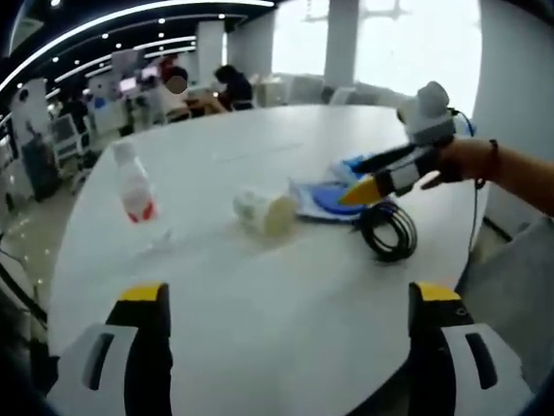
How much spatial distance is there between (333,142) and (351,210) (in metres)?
0.402

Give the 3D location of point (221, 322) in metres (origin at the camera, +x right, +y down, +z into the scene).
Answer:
(-0.066, 0.133, 0.208)

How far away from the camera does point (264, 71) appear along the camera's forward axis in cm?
401.9

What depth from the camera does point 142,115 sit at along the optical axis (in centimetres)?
256.5

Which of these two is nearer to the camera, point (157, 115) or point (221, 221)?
point (221, 221)

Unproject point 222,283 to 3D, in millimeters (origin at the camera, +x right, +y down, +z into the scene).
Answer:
(-72, 99, 251)

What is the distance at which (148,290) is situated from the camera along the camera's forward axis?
81 mm

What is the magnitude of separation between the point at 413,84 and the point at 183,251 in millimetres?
2689

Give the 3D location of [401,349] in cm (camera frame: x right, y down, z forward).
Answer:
(14.2, 17.0, 16.6)

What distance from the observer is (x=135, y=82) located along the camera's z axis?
2.085 metres

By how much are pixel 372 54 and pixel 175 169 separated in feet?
9.358

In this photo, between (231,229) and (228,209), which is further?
(228,209)

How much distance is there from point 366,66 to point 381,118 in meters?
1.752

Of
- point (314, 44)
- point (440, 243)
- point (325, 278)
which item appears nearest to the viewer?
point (325, 278)

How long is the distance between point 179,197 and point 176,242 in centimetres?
13.2

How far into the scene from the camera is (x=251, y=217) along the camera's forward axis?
30.5 centimetres

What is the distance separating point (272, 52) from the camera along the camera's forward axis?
357.4 cm

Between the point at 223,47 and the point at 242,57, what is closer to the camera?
the point at 223,47

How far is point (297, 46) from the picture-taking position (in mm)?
2977

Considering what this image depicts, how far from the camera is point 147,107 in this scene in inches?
91.30

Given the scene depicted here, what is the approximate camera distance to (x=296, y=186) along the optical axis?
401 mm

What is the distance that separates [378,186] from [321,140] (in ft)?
1.709

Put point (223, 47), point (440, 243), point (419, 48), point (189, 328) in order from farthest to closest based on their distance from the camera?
point (223, 47), point (419, 48), point (440, 243), point (189, 328)
